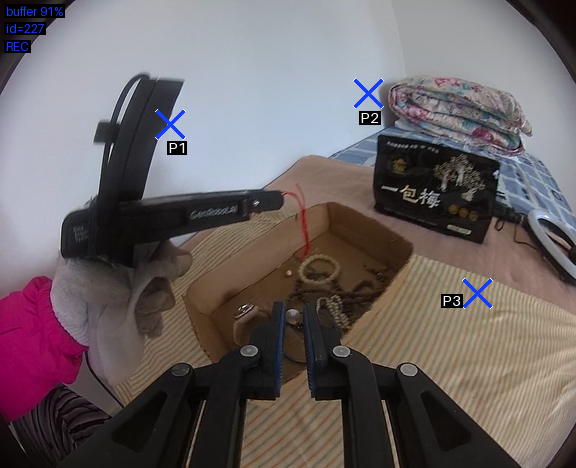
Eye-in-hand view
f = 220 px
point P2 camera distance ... 29.9 in.
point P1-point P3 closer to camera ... Point P3.
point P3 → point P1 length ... 23.9 in.
